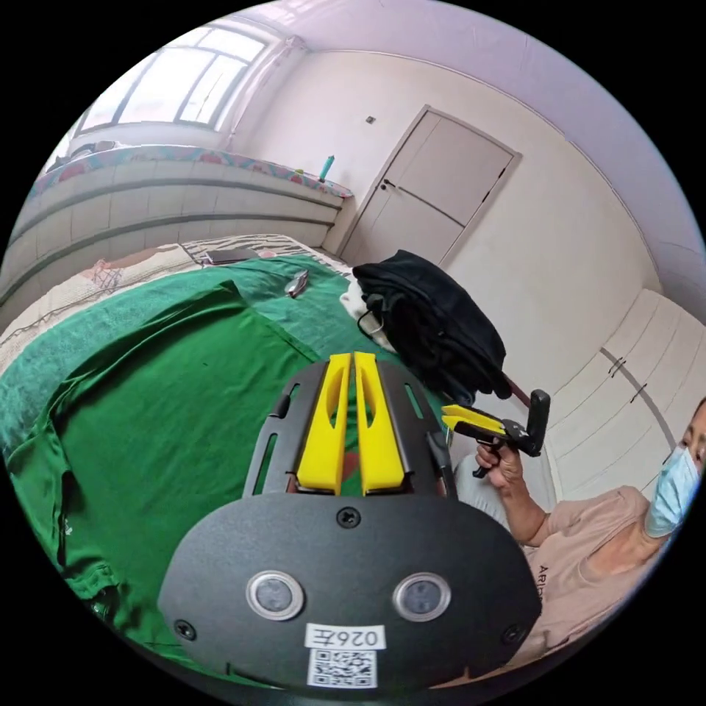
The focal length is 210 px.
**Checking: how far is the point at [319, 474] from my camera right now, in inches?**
around 2.5 inches

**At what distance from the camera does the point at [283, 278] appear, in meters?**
around 0.498 meters

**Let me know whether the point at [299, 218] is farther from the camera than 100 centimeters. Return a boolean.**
true

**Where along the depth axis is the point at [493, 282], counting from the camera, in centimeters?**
around 169.2 centimeters

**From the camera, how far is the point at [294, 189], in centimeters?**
around 137.0 centimeters

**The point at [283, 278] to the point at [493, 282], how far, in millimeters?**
around 2022 millimeters

